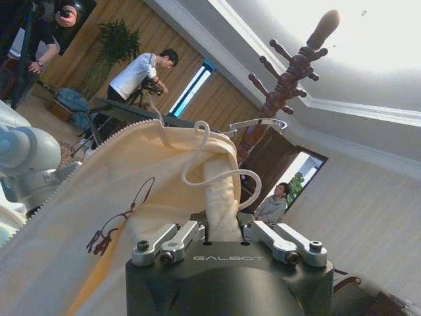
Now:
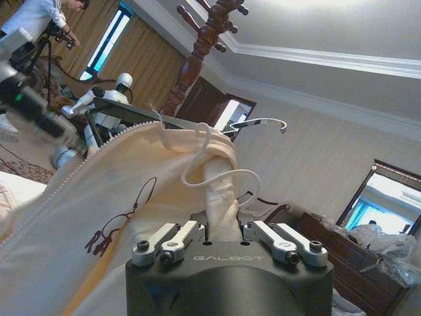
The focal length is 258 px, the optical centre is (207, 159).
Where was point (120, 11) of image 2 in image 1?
[203, 67]
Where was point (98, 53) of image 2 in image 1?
[180, 101]
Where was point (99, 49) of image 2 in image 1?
[181, 98]
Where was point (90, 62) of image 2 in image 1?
[172, 108]
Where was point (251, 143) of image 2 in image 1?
[320, 200]
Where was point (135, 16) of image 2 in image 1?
[215, 71]
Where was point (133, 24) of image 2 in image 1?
[213, 78]
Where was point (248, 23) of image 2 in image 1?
[324, 80]
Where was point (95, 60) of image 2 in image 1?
[177, 107]
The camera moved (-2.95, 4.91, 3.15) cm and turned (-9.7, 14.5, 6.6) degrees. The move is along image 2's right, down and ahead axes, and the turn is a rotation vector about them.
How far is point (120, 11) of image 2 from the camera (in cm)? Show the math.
Match in image 1: (203, 67)
Lens distortion: small
With the camera's turn undone = (203, 67) rotated by (9.7, -14.5, -6.6) degrees = (118, 14)
Disparity in y = 14 - 11 = 3 px, too small to triangulate
Depth ~ 452.8 cm
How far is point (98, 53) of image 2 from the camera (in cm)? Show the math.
Match in image 1: (180, 101)
Lens distortion: small
With the camera's turn undone = (180, 101) rotated by (9.7, -14.5, -6.6) degrees = (97, 55)
Disparity in y = 55 - 53 = 2 px, too small to triangulate
Depth ~ 456.8 cm
